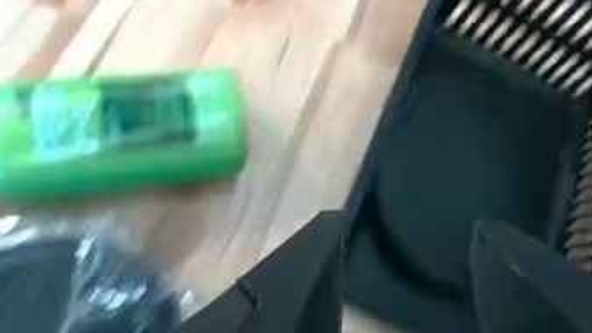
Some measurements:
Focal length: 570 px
What's the lateral misalignment of the green bottle at 62,136 relative to the jaws (centimeters)? -> 10 to the left
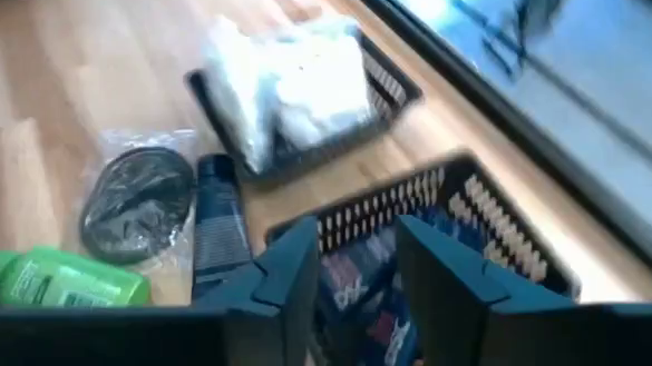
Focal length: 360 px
What's the lateral misalignment of the small green bottle relative to the jaws (centimeters)? -> 18 to the left
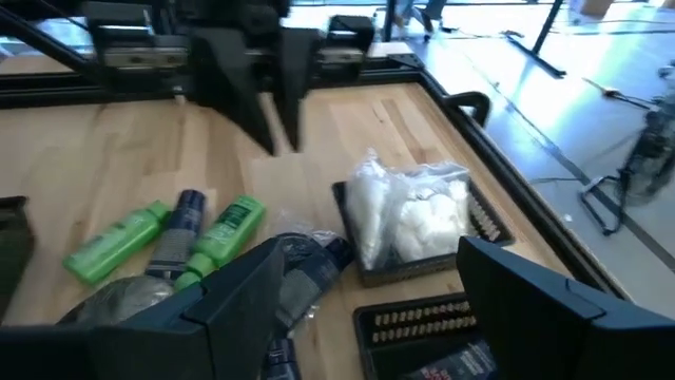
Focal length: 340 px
What's the lateral misalignment of the bright green plastic PERT bottle at 103,252 relative to the jaws (centimeters)? -> 24 to the left
